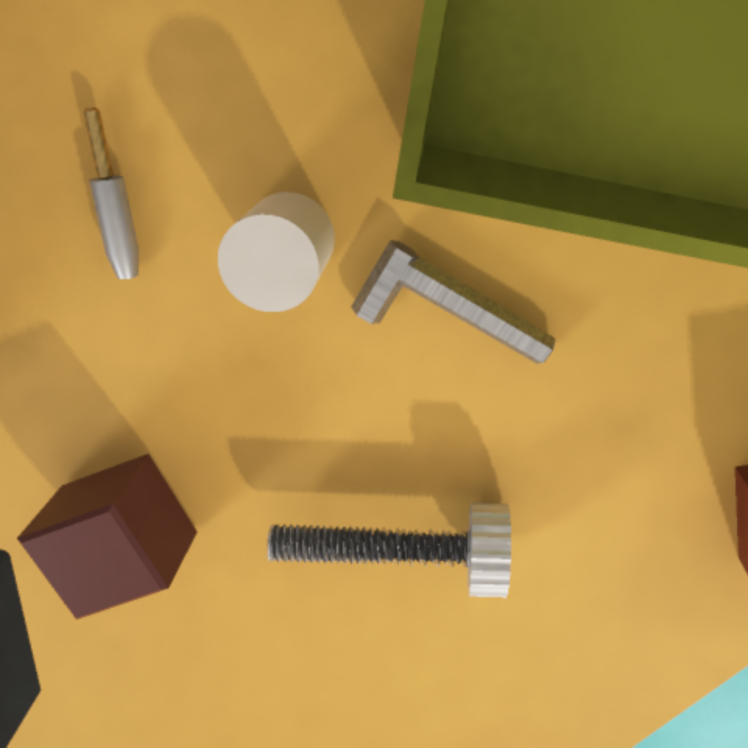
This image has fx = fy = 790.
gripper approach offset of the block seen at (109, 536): 11.1 centimeters
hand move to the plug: left by 8.6 centimeters; up by 2.6 centimeters; forward by 13.5 centimeters
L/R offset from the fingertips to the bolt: left by 1.8 centimeters
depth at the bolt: 24.4 centimeters
